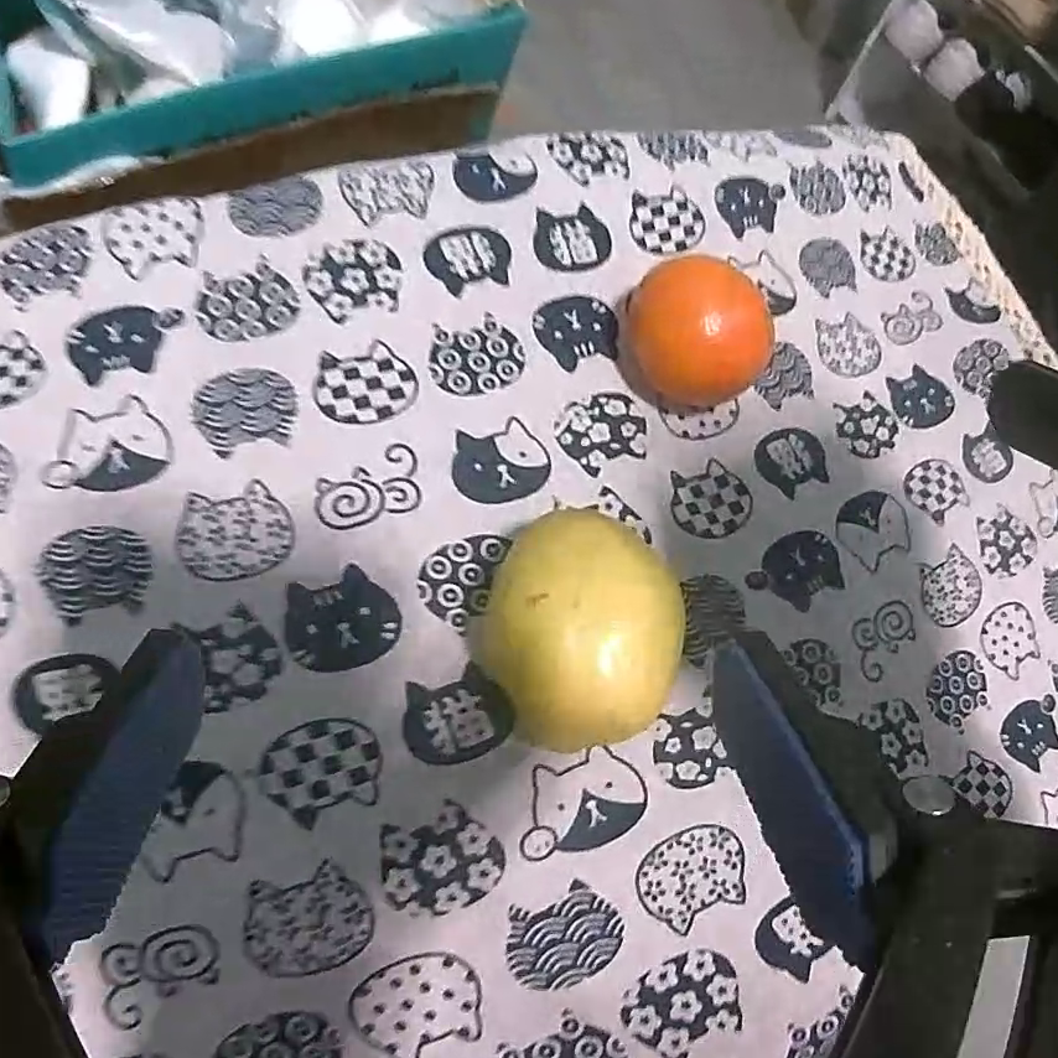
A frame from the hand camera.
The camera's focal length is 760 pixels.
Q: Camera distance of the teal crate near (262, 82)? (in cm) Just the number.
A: 39.8
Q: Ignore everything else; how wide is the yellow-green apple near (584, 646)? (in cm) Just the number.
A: 6.5
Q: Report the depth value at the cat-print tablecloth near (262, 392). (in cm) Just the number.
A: 28.7
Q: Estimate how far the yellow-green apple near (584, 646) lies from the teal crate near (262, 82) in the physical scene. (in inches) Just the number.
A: 14.0
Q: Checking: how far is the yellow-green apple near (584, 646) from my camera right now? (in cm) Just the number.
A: 21.3
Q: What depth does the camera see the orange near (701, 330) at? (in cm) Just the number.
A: 28.7
